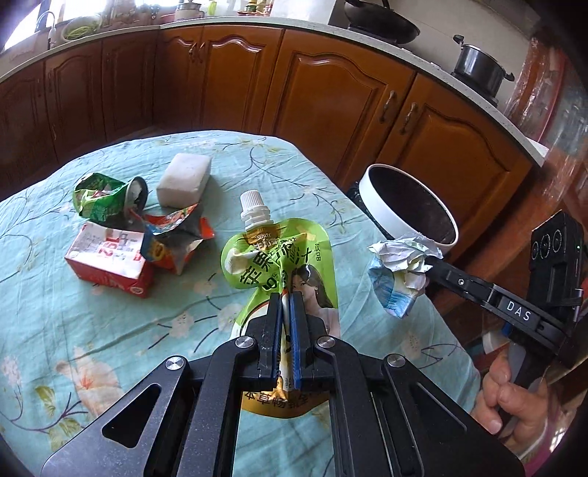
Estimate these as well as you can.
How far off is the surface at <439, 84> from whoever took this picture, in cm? 39.5 cm from the camera.
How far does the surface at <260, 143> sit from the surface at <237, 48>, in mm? Around 660 mm.
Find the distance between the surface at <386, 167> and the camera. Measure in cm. I'd estimate 38.3 cm.
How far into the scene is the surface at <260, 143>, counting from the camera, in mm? Approximately 367 mm.
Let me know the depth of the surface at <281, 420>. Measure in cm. Estimated at 12.5 cm.
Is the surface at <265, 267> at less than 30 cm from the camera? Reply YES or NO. YES
